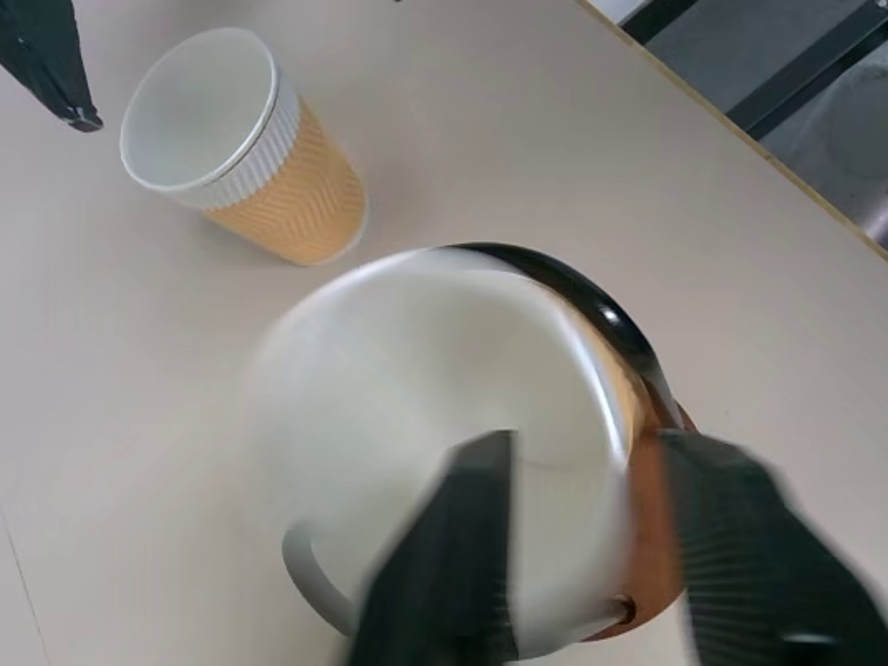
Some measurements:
Query: Tell me how wide the cup @ (280, 197) is. Roughly is fine.
Result: 0.06 m
Query: If I'm looking through this camera, how far away is the cup @ (280, 197)? Roughly is fine.
Result: 0.26 m
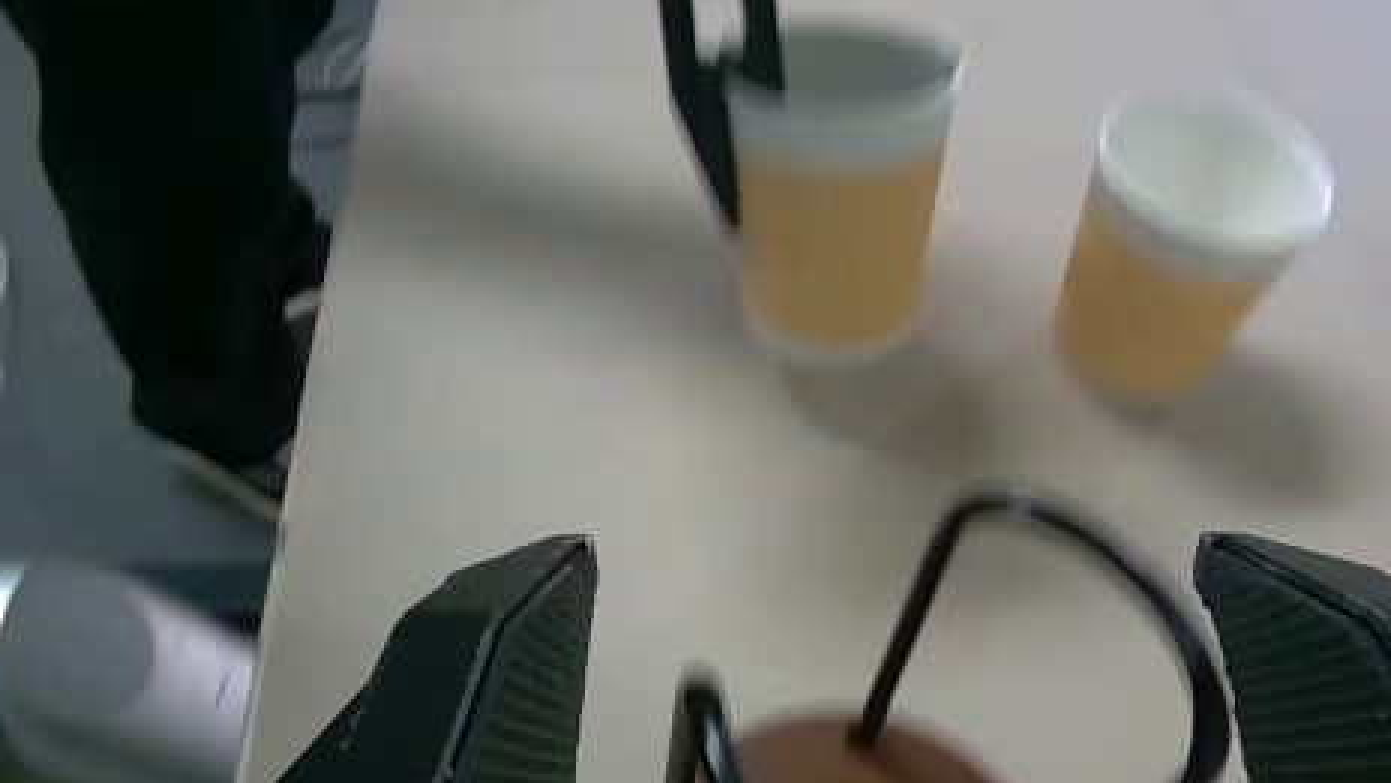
Query: If I'm looking through this camera, how far away is the cup @ (1206, 193)? Roughly is fine.
Result: 0.37 m
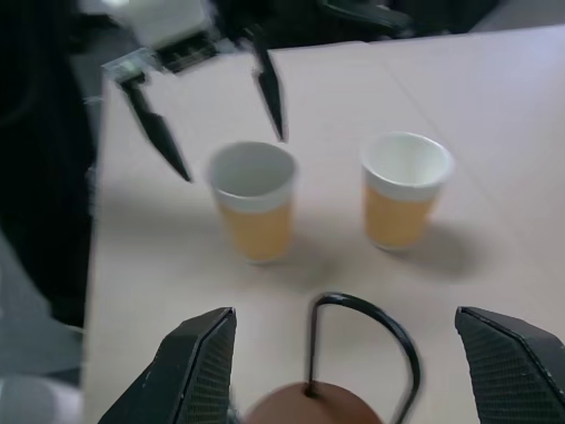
Query: If I'm looking through this camera, how far away is the cup @ (407, 166)? Roughly is fine.
Result: 0.38 m
